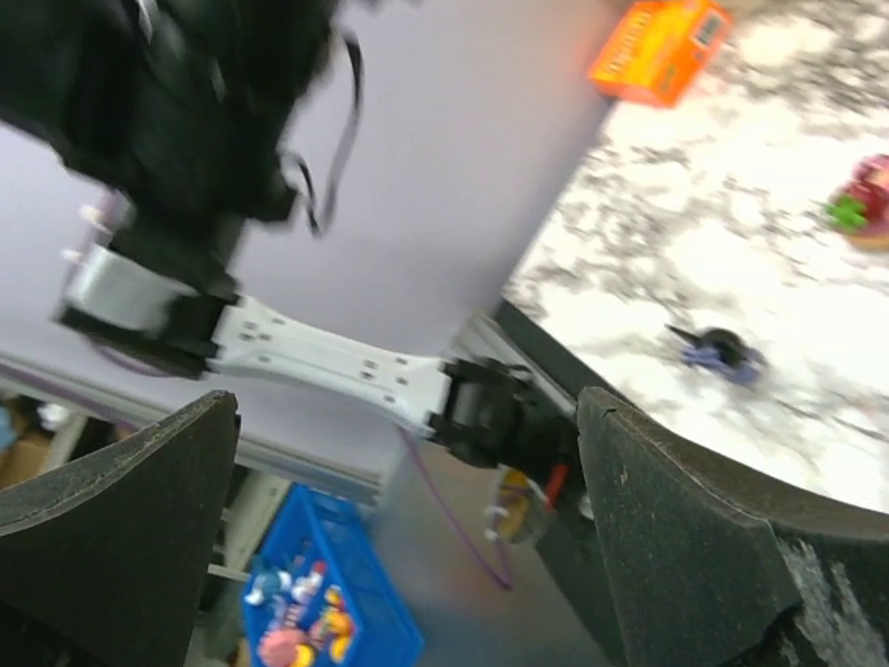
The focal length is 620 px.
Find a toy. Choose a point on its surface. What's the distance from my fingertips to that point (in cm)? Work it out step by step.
Where the fingertips would meet: at (404, 405), depth ≈ 14.9 cm
Toy: at (880, 210), depth ≈ 38.5 cm
Ahead = object depth − fingertip depth = 38.5 − 14.9 = 23.6 cm
Right of the fingertips ≈ 29.1 cm
Down from the fingertips ≈ -9.2 cm
Straight-line distance = √(ahead² + right² + down²) = √(23.6² + 29.1² + (-9.2)²) = 38.6 cm
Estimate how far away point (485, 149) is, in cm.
77.8
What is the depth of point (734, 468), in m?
0.09
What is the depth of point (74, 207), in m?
0.65
